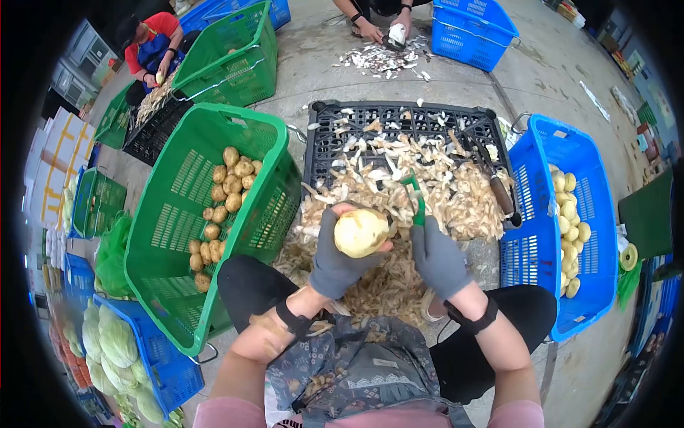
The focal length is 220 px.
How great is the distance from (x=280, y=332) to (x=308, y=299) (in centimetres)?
7.0

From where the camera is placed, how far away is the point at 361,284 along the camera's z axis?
66.0 centimetres

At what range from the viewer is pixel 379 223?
0.831 feet

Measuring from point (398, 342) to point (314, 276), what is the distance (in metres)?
0.33

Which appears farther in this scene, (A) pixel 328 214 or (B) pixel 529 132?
(B) pixel 529 132

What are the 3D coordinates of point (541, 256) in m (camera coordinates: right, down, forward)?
(0.528, 0.119, 0.446)

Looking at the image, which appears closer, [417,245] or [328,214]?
[328,214]

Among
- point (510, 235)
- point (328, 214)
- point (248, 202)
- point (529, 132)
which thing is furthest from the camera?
point (510, 235)

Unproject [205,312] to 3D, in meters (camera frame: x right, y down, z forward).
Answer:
(-0.334, 0.216, 0.368)

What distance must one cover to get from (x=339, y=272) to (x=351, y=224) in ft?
0.24

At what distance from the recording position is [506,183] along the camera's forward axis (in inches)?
18.92

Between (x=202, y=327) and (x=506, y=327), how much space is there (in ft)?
1.93

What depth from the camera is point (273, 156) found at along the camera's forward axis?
0.44m

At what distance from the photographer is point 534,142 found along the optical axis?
44.4cm

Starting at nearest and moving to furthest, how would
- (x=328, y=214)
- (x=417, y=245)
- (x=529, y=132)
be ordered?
(x=328, y=214) < (x=417, y=245) < (x=529, y=132)

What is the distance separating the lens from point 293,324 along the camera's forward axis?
0.28 metres

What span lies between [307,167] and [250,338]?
383 millimetres

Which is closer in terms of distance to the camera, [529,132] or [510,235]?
[529,132]

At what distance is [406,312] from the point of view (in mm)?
683

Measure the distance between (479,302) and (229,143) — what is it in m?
0.91

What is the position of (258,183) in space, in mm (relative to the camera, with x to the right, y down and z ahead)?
(-204, -66, 424)

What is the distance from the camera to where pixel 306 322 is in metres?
0.29

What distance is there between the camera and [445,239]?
11.38 inches
